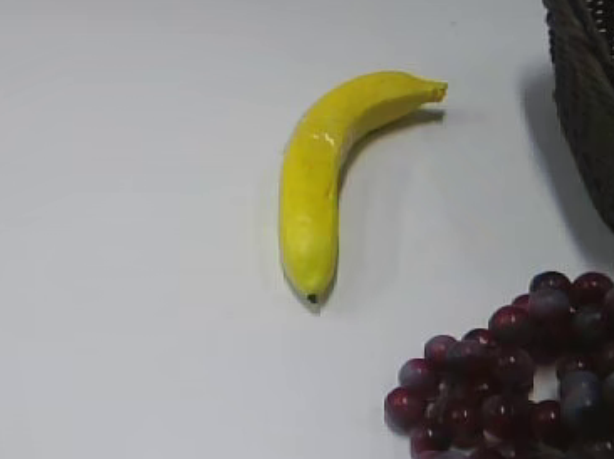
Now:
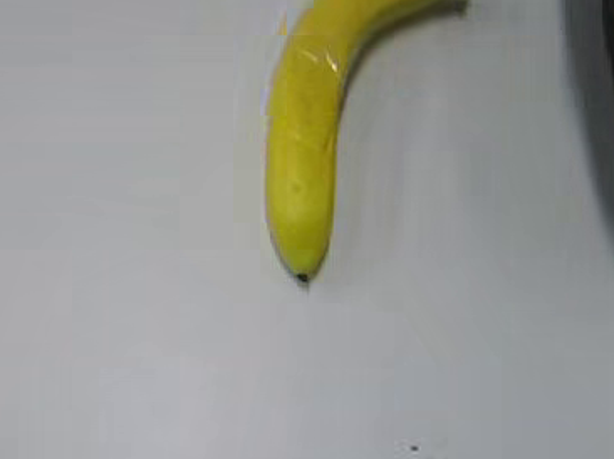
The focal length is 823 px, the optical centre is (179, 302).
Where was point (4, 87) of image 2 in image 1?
[56, 178]
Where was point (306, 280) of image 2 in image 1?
[315, 303]
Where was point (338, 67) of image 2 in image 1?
[335, 143]
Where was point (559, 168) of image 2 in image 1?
[536, 221]
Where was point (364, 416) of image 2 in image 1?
[377, 411]
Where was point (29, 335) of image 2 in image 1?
[67, 353]
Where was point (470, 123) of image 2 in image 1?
[454, 192]
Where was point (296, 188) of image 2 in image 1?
[302, 224]
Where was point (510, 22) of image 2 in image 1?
[481, 125]
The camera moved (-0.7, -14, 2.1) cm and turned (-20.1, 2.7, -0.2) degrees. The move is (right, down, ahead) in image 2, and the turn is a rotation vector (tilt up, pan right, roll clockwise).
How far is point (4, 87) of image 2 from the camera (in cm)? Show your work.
In image 1: (56, 178)
Lens distortion: small
Without the rotation = (56, 178) rotated by (20.1, -2.7, 0.2) degrees = (-2, -151)
Shift in y = -151 − 87 = -238 px
Pixels from centre = -151 − 302 = -453 px
Depth = (focal length × move down − pixels from centre × move ahead) ÷ shift = (823 × (-14) − (-453) × 2.1) ÷ (-238) = (-11522 − (-951.3)) ÷ (-238) = -10570.7 ÷ (-238) = 44.4 cm
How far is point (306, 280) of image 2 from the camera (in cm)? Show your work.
In image 1: (315, 303)
Lens distortion: small
Without the rotation = (315, 303) rotated by (20.1, -2.7, 0.2) degrees = (283, 3)
Shift in y = 3 − 280 = -277 px
Pixels from centre = 3 − 302 = -299 px
Depth = (focal length × move down − pixels from centre × move ahead) ÷ shift = (823 × (-14) − (-299) × 2.1) ÷ (-277) = (-11522 − (-627.9)) ÷ (-277) = -10894.1 ÷ (-277) = 39.3 cm
